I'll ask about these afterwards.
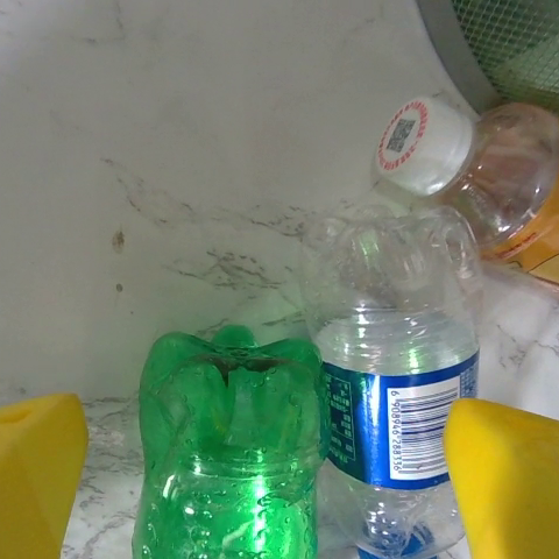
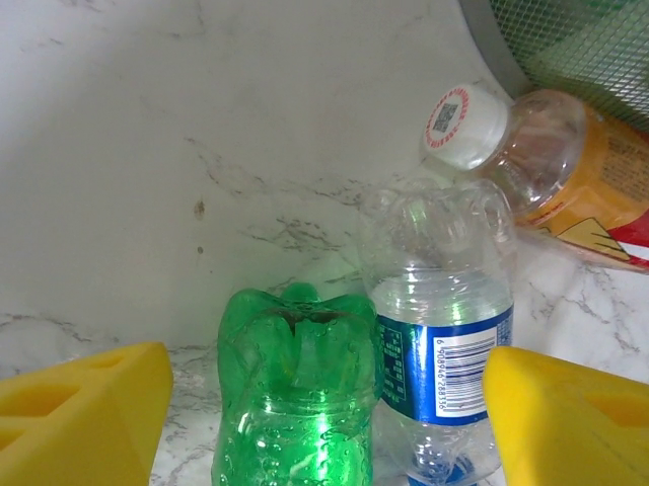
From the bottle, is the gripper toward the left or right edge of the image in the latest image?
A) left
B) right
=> A)
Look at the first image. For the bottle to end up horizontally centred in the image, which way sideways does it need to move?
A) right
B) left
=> B)
